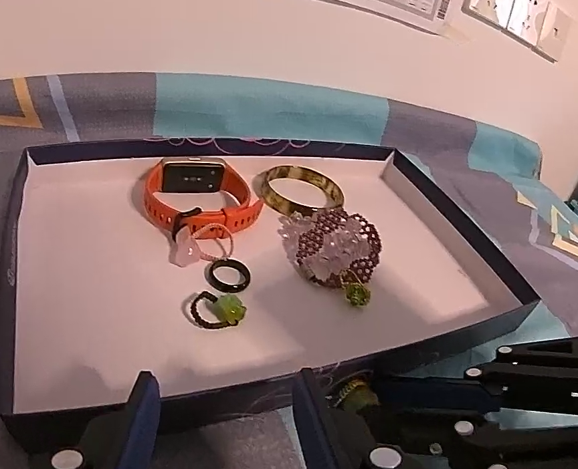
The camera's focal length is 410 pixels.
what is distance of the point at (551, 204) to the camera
About 489 mm.
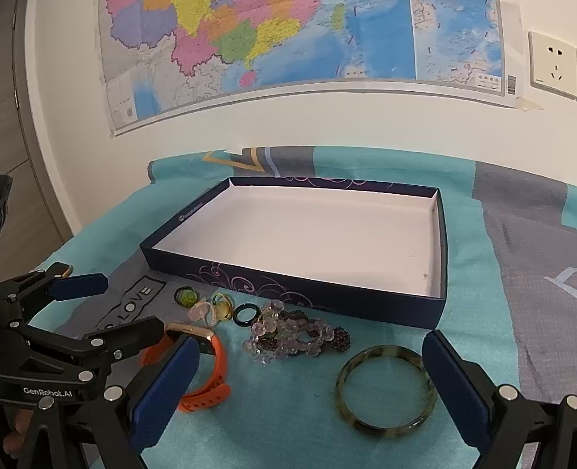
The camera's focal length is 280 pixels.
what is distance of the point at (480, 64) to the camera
About 256 mm.
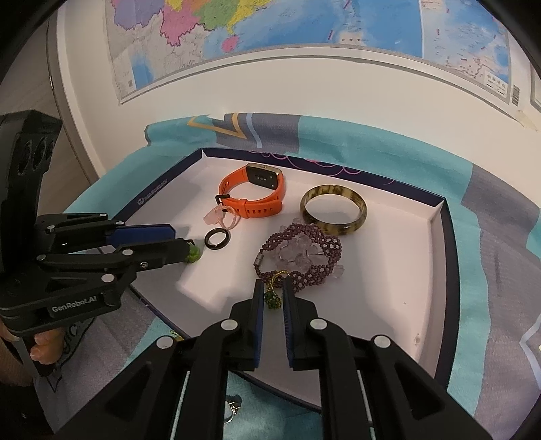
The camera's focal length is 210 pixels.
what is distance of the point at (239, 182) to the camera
About 224 mm.
